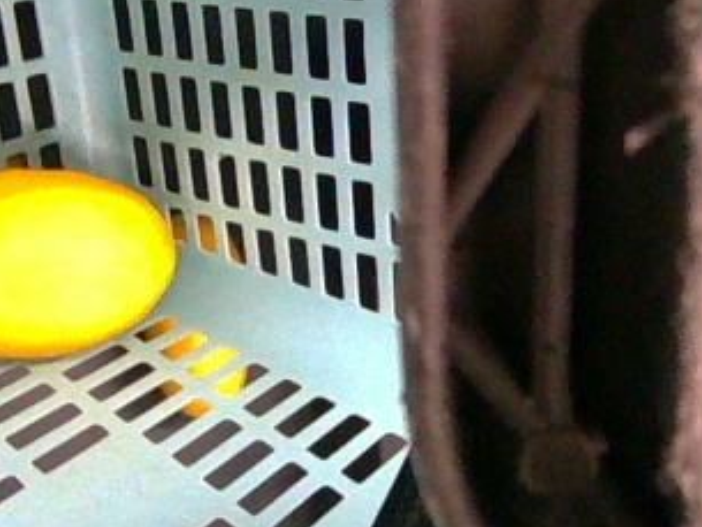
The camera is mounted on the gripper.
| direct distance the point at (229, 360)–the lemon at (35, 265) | 7.0 centimetres. |
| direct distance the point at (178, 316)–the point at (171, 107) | 7.6 centimetres. |
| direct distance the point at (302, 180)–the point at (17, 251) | 9.0 centimetres. |
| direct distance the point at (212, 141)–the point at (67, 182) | 4.8 centimetres. |
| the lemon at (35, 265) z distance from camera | 29.6 centimetres. |
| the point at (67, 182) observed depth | 30.9 centimetres. |
